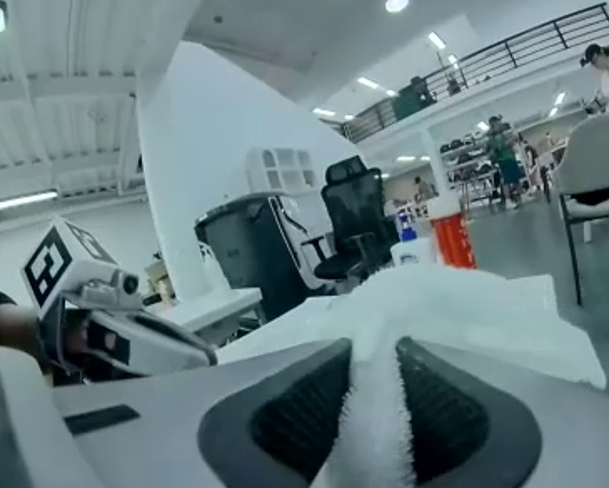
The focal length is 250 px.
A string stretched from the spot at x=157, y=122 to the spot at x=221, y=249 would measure 113.5cm.
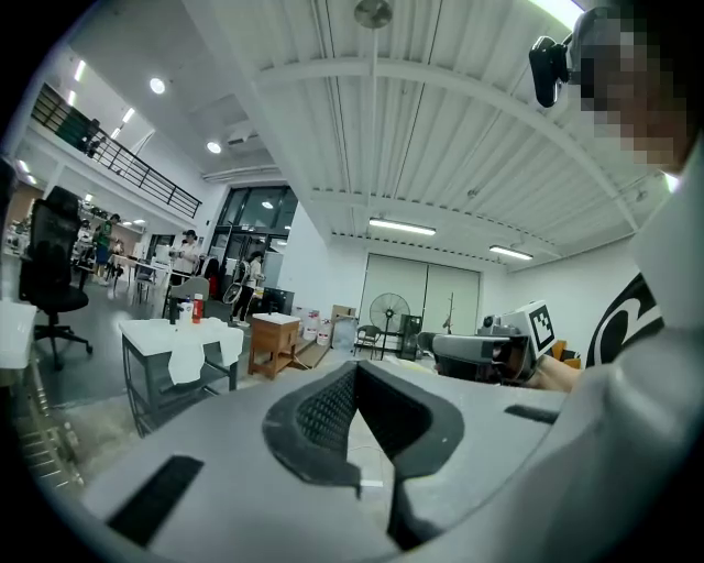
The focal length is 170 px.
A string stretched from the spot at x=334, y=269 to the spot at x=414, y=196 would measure 281.4cm.
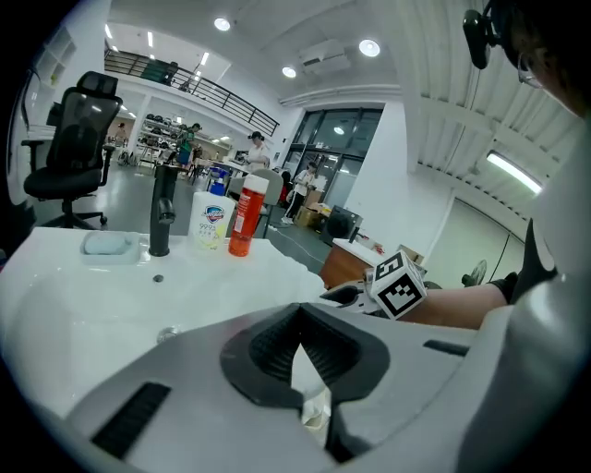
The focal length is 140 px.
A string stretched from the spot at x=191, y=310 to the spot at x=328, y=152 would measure 533.0cm.
